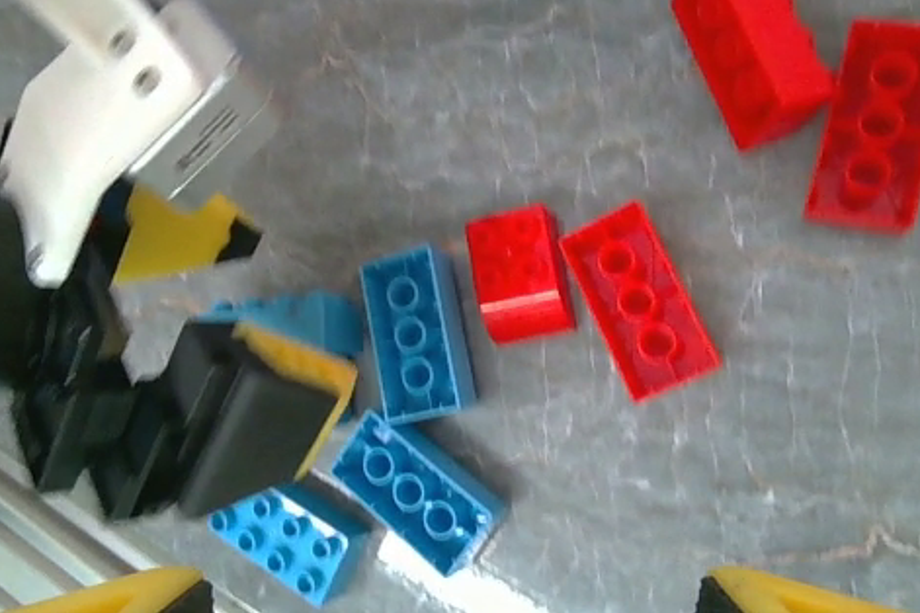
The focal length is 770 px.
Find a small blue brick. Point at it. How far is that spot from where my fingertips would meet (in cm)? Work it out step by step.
Where the fingertips would meet: pixel (452, 600), depth ≈ 9.3 cm
Small blue brick: pixel (391, 467), depth ≈ 30.2 cm
Forward = object depth - fingertip depth = 30.2 - 9.3 = 20.9 cm
Right of the fingertips ≈ -2.3 cm
Down from the fingertips ≈ 2.6 cm
Straight-line distance = √(forward² + right² + down²) = √(20.9² + (-2.3)² + 2.6²) = 21.2 cm
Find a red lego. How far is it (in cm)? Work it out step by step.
Location: (768, 81)
Edges: (699, 62), (796, 16)
Span in pixels = √((796 - 699)² + (62 - 16)²) = 107 px
Physical span ≈ 3.5 cm
Distance from the camera = focal length × physical span / span in pixels = 770 × 3.5 / 107 = 25.2 cm
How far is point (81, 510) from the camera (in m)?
0.383
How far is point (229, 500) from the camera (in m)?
0.229
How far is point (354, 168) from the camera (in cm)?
33.7
